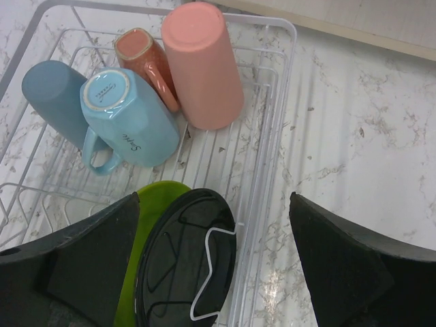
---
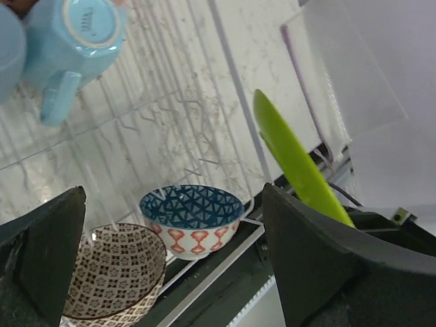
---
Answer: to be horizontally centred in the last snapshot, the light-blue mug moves right.
